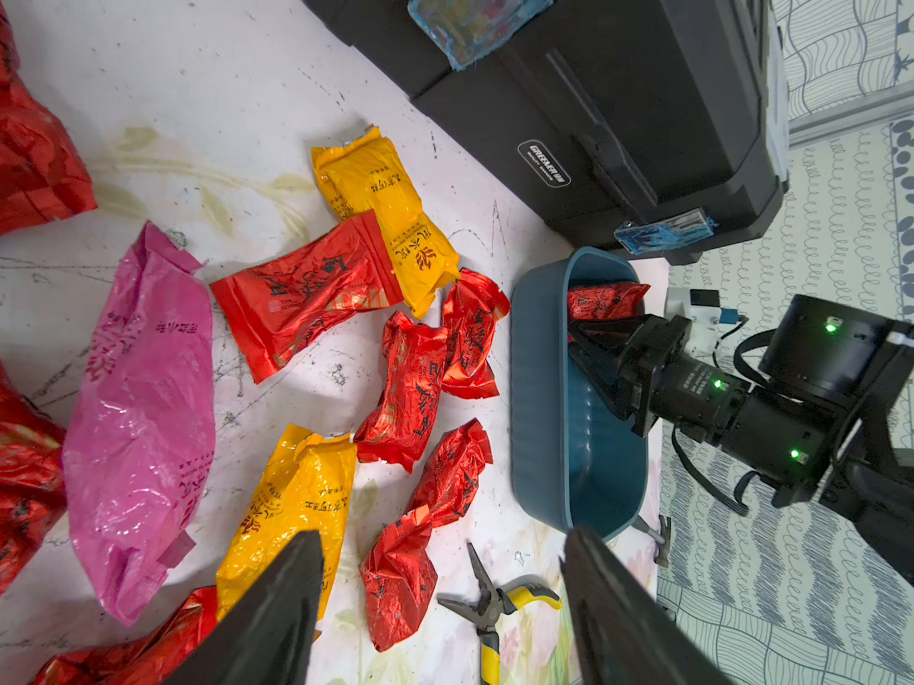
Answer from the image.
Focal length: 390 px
Question: Is the outermost red packet located at <475, 305> at a distance of less than 50 cm from the tips of the gripper fingers? Return JSON.
Answer: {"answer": true}

Question: Tell me the gap between the fingertips and the black toolbox located at <612, 112>. Measure in cm. Round it. Return JSON.
Answer: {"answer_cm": 27}

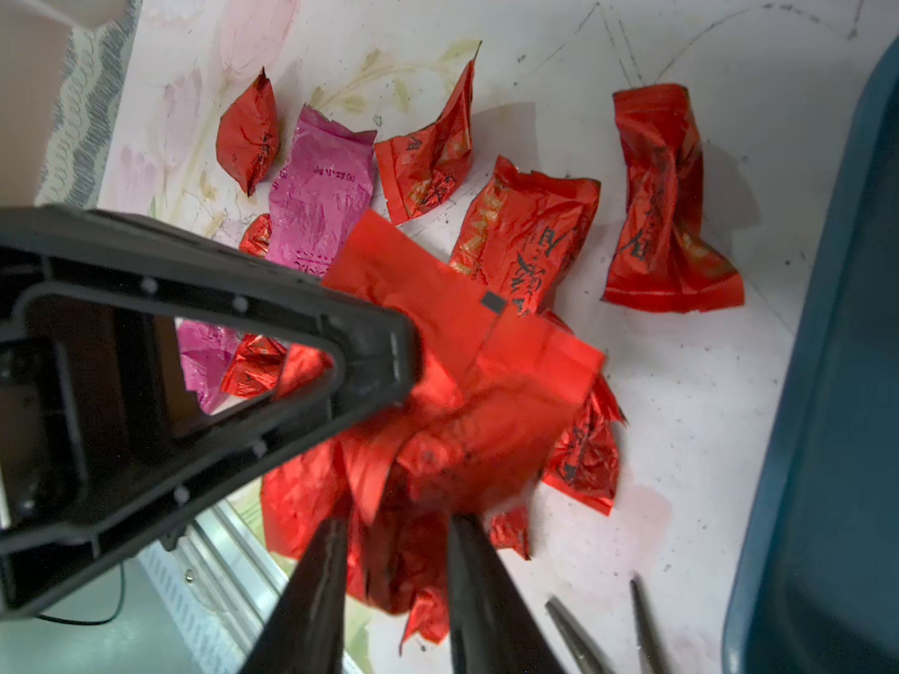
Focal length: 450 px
Question: Is the red tea bag located at <247, 145> at a distance of less than 20 cm from the tips of the gripper fingers? Return JSON.
Answer: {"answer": false}

Question: Tell me the gap between the fingertips and the red sachet located at <671, 275>. Measure in cm. Round it. Return JSON.
Answer: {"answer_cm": 16}

